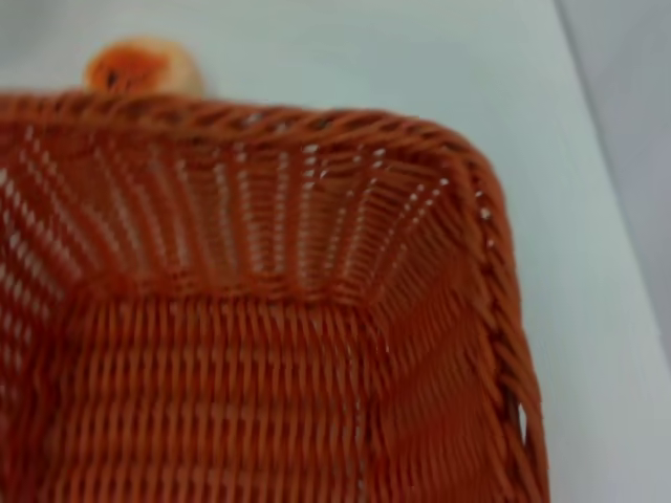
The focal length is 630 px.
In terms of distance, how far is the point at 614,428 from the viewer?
331 millimetres

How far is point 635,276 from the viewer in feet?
1.269

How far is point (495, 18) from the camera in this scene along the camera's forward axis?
1.656 feet

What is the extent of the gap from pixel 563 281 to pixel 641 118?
0.425 feet

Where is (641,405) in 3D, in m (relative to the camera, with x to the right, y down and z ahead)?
(0.159, 0.081, 0.342)

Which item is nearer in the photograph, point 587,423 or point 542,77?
point 587,423

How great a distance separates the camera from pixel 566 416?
32.5 cm

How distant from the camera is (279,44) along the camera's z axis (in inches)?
16.40

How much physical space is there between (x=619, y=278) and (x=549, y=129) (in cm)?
12.0

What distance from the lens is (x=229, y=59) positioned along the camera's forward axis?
396mm

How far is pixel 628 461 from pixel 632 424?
0.80 inches

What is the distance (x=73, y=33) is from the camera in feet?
1.251

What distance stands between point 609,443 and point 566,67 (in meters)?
0.293

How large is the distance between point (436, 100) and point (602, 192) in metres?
0.125

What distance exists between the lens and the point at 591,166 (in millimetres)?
434

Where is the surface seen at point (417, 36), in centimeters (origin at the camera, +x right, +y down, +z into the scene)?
(5.5, -15.8, 46.4)

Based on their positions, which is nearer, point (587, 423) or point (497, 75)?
point (587, 423)

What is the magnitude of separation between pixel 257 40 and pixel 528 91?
0.646 feet

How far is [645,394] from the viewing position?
34.6 centimetres

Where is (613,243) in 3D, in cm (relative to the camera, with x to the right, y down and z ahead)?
(16.8, -0.6, 39.7)
